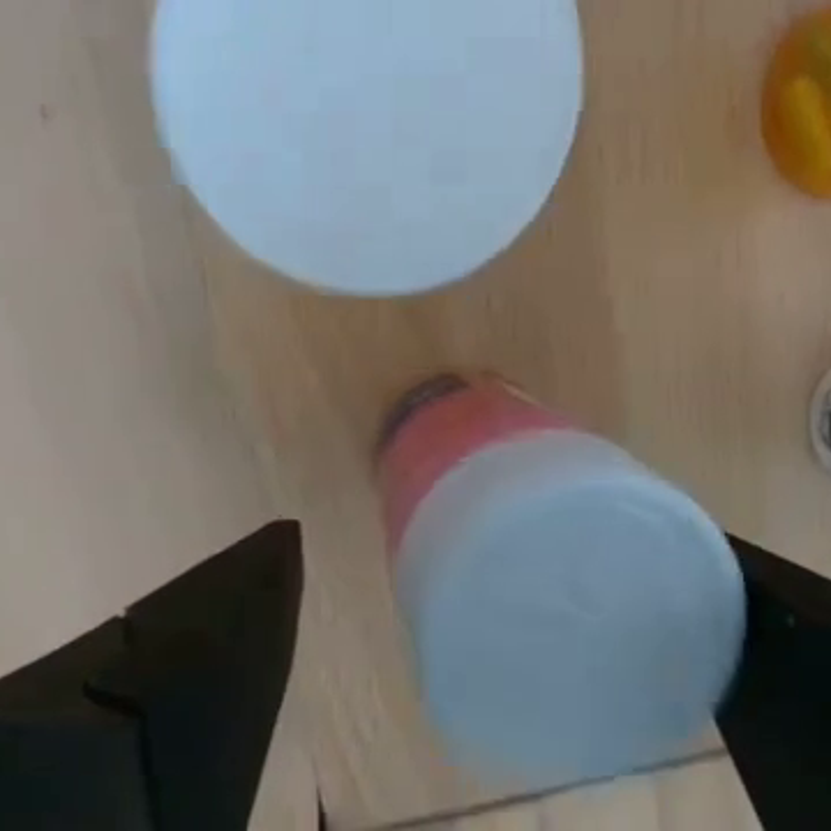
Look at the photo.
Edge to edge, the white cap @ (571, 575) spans four centimetres.
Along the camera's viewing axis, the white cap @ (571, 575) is eight centimetres out.
